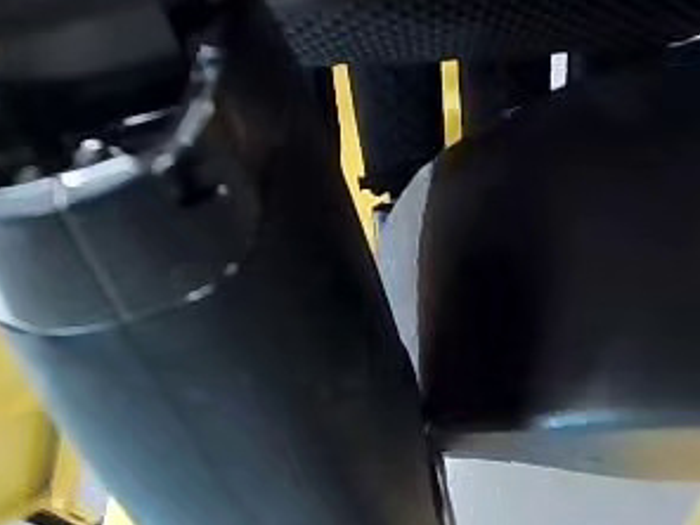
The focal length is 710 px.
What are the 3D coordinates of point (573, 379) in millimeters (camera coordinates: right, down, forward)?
(24, 12, 73)

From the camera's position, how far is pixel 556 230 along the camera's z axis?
0.258ft

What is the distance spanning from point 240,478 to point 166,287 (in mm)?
24

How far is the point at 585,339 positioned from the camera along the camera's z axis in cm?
7.4

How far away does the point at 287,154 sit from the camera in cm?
6.8

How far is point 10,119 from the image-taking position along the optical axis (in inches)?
2.60

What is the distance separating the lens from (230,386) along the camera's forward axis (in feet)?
0.234

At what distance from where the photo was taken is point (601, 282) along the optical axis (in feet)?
0.245

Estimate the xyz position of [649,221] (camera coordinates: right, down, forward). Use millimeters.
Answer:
(32, -5, 74)

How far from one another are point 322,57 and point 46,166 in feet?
0.104

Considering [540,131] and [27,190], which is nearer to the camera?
[27,190]

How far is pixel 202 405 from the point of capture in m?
0.072

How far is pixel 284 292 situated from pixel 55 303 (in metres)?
0.020

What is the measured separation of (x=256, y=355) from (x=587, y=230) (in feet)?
0.125

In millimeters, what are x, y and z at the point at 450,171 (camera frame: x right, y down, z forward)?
(13, -12, 92)

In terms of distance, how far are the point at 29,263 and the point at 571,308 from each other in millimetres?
52

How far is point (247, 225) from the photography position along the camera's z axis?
6.6 centimetres

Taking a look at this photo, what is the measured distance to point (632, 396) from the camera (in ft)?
0.234
